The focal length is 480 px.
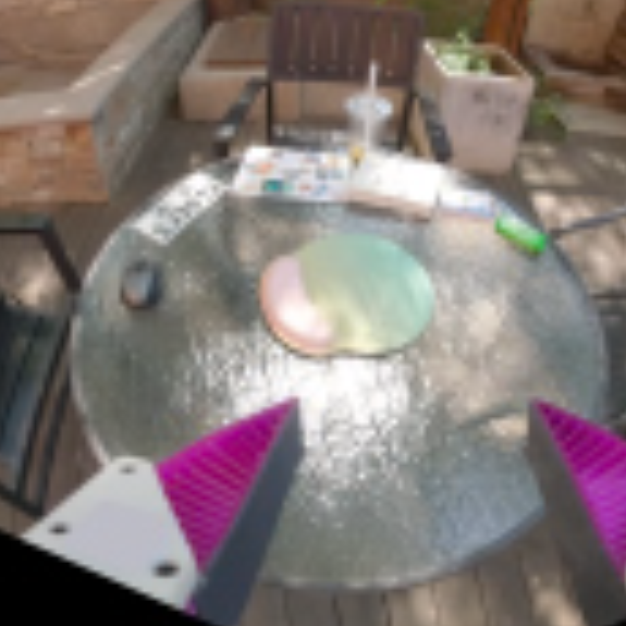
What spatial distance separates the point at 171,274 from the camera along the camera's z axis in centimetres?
70.4

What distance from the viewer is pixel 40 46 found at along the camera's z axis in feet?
9.859

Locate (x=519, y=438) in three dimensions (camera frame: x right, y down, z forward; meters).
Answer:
(0.243, 0.162, 0.533)

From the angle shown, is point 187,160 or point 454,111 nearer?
point 454,111

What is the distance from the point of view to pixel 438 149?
1083mm

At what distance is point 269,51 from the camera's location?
132.3cm

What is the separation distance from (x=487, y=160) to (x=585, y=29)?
2.091 metres

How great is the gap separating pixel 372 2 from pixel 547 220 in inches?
91.09

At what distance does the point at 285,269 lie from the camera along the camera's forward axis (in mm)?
684

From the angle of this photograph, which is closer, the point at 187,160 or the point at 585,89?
the point at 187,160

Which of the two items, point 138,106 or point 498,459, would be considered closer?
point 498,459

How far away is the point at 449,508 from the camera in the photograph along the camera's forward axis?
0.483 m

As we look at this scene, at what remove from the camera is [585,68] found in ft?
9.863

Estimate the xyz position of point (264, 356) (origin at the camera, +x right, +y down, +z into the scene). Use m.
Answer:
(-0.065, 0.057, 0.620)

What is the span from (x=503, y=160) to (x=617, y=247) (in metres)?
0.698

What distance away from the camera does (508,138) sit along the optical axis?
6.445 feet

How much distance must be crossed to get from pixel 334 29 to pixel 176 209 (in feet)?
2.910

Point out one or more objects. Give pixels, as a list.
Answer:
- glass table (340, 323)
